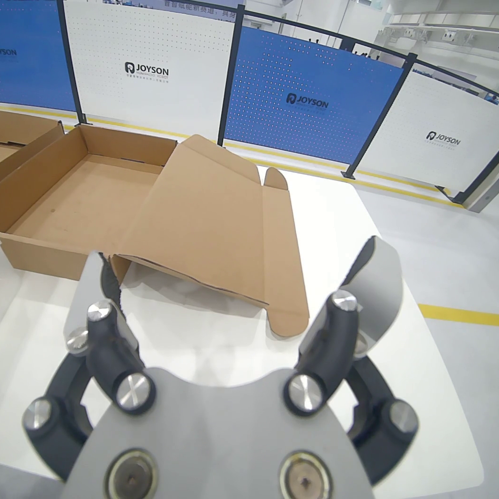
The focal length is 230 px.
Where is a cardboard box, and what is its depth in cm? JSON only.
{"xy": [200, 219], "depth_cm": 34.6}
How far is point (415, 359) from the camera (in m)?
0.29
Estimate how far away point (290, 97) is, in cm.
206.0
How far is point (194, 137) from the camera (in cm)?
48.7
